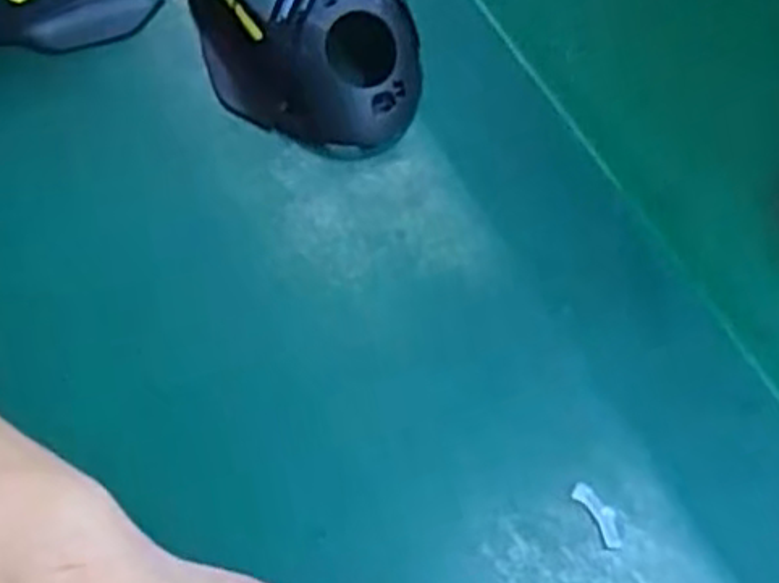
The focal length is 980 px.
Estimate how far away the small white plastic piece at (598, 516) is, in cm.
29.8
